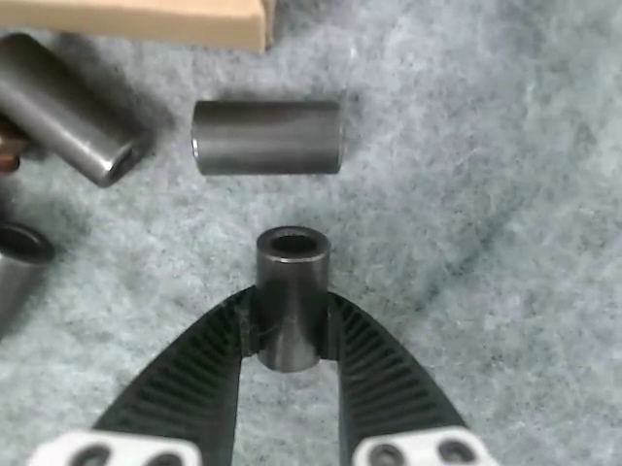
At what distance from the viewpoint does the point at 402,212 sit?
0.405 ft

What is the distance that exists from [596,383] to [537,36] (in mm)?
106

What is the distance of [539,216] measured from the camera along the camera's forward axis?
4.96 inches

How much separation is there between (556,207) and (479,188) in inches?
0.92

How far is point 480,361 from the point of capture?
0.133 metres

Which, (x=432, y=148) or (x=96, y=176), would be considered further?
(x=432, y=148)

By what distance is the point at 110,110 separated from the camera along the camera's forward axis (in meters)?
0.102

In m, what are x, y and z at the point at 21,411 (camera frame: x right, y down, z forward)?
(-0.085, 0.051, 0.124)

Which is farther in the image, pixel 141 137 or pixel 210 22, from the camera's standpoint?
pixel 141 137

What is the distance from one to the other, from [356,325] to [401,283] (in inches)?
0.99

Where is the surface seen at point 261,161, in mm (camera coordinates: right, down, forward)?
(-14, -17, 102)

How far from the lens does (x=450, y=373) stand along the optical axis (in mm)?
133

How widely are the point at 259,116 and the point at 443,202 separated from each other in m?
0.057

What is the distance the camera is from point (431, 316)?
0.129 meters

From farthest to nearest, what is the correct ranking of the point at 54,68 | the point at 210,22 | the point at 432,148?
the point at 432,148 > the point at 54,68 > the point at 210,22

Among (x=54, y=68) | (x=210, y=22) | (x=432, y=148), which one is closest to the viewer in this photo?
(x=210, y=22)

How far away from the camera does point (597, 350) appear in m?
0.136

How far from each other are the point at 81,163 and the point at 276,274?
5.1cm

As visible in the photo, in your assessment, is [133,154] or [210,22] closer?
[210,22]

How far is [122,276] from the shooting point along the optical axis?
12.0 centimetres

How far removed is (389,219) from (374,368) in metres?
0.044

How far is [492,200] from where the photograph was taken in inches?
4.90

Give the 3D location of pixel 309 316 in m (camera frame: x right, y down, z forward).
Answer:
(-0.003, 0.021, 0.109)
